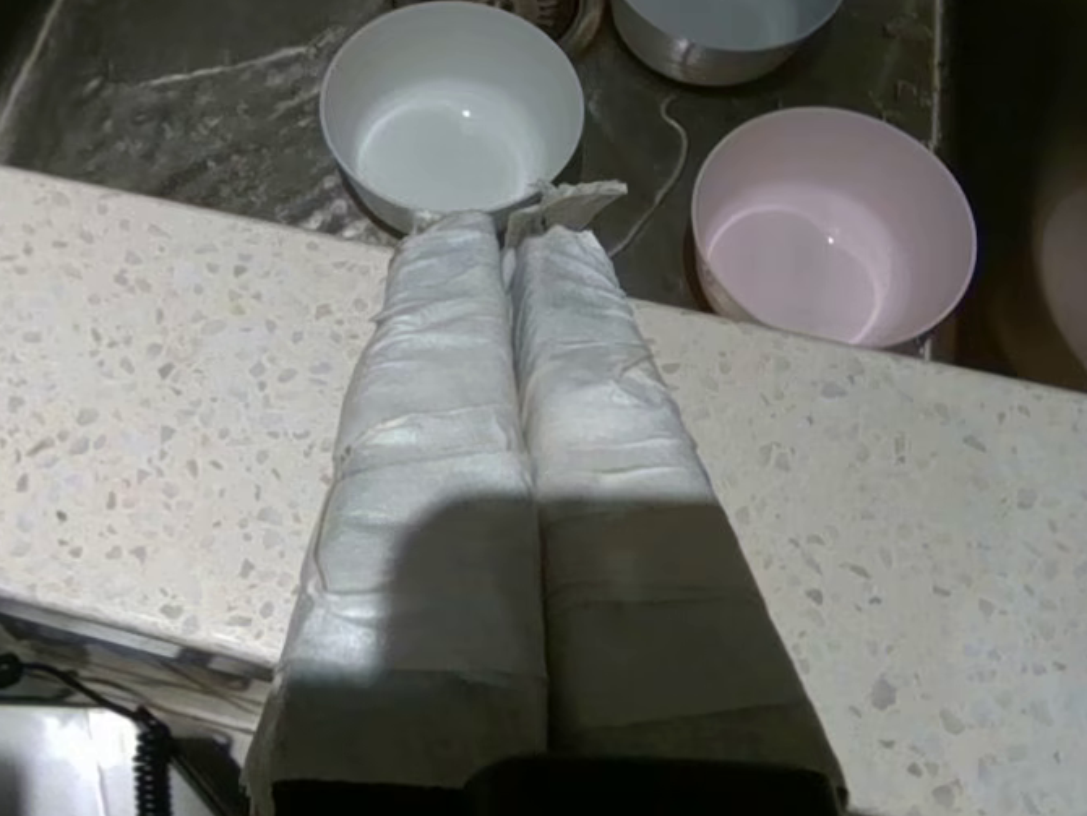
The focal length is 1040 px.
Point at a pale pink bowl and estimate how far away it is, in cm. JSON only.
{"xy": [829, 211], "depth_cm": 52.7}
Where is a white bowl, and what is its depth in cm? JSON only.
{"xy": [448, 81], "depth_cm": 53.5}
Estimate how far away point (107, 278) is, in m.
0.236
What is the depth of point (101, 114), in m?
0.548
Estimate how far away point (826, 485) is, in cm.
21.8
